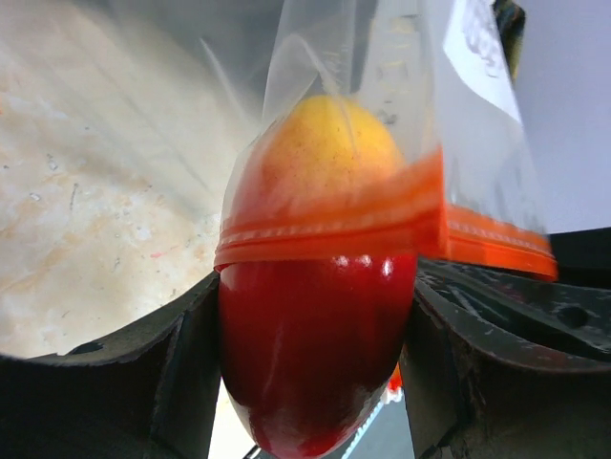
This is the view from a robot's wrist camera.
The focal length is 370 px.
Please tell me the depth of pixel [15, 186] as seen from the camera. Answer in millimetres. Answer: about 232 millimetres
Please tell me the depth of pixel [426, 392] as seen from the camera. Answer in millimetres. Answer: about 100 millimetres
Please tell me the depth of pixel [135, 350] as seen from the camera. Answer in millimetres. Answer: about 73 millimetres
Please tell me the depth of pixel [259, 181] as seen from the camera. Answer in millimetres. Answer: about 103 millimetres
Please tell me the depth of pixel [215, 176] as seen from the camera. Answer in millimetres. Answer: about 346 millimetres
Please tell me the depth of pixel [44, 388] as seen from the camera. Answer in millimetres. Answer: about 47 millimetres
